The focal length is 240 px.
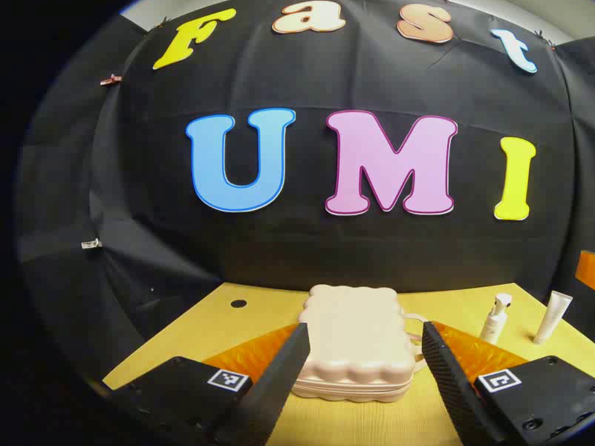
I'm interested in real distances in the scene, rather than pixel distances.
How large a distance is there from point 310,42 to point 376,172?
53.8 centimetres

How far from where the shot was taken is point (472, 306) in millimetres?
552

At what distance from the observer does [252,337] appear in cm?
54.1

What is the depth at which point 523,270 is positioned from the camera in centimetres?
57.2

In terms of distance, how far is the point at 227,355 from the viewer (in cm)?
10.4

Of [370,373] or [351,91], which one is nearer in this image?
[370,373]

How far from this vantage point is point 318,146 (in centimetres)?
62.6

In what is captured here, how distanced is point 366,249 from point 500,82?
831 millimetres

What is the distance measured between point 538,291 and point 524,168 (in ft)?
1.94

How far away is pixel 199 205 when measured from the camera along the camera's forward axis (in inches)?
29.34

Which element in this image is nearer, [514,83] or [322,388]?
[322,388]

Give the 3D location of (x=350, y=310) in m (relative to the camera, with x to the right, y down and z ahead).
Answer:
(0.096, 0.198, 0.441)

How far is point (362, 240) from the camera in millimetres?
688

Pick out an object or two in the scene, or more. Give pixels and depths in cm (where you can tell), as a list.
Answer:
- closed suitcase [356, 343]: 33.9 cm
- tube [552, 317]: 25.1 cm
- spray bottle [496, 319]: 31.5 cm
- worktop [368, 427]

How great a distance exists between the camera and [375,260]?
2.276ft

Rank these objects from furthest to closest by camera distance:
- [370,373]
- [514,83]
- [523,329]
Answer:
[514,83], [523,329], [370,373]

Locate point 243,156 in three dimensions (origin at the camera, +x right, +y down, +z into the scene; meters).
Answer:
(-0.166, -0.208, 0.662)

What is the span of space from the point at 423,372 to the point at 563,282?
0.85 m
